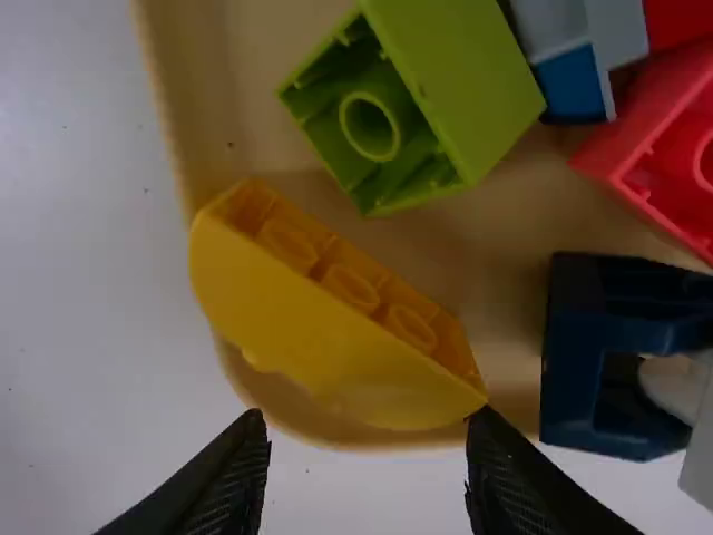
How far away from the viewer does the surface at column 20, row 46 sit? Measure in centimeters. About 9.4 cm
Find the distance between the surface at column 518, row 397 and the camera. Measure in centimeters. About 12.3 cm
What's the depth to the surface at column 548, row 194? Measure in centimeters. About 10.2 cm
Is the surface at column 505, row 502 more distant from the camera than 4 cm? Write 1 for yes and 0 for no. 1
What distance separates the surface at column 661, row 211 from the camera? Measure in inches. About 3.2 in
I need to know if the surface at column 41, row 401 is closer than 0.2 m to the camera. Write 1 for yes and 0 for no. 1
